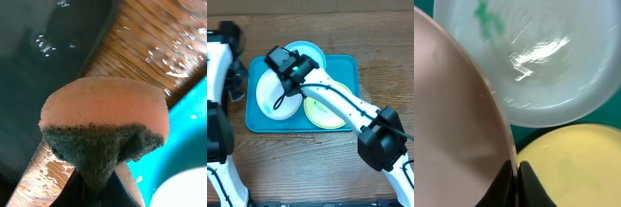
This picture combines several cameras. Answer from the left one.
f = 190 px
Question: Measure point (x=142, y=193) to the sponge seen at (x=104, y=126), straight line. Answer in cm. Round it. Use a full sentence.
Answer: The distance separating point (x=142, y=193) and the sponge seen at (x=104, y=126) is roughly 17 centimeters.

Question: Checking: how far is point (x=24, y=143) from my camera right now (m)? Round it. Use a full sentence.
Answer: The distance between the lens and point (x=24, y=143) is 0.22 meters.

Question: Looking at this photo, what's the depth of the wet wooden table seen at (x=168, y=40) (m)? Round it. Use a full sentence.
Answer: The wet wooden table seen at (x=168, y=40) lies at roughly 0.16 meters from the camera.

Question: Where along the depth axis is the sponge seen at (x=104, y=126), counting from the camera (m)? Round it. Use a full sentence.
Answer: The z-distance from the camera to the sponge seen at (x=104, y=126) is 0.06 meters.

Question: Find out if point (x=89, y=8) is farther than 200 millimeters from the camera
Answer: no

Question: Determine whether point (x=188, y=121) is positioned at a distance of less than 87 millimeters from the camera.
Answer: no

